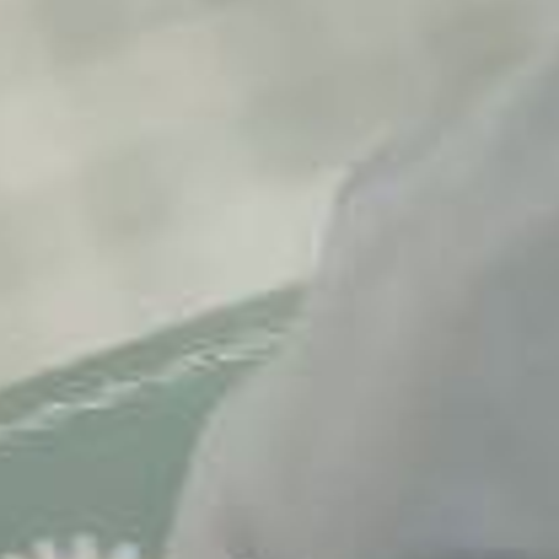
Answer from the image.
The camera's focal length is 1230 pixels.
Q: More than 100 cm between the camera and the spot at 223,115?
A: nope
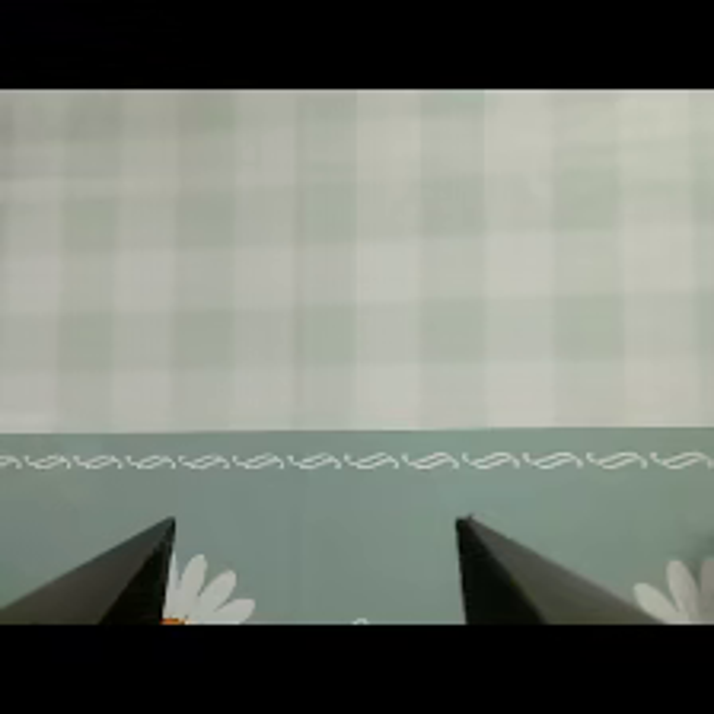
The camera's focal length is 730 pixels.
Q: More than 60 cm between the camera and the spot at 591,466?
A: nope
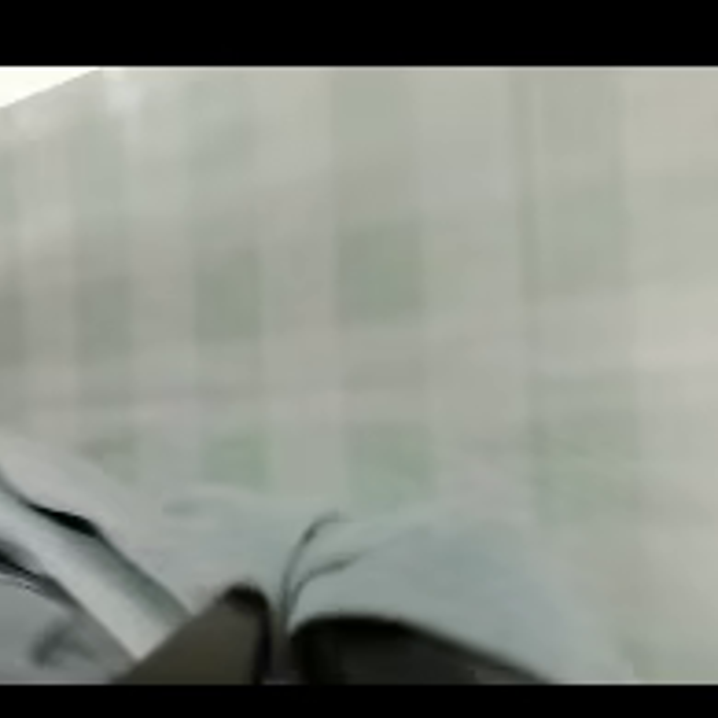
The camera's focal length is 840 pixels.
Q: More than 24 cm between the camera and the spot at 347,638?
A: nope
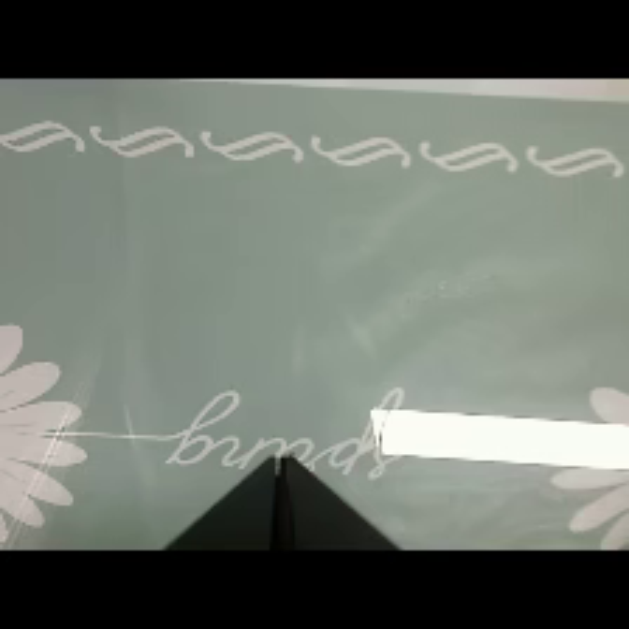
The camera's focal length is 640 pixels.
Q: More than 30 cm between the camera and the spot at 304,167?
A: nope
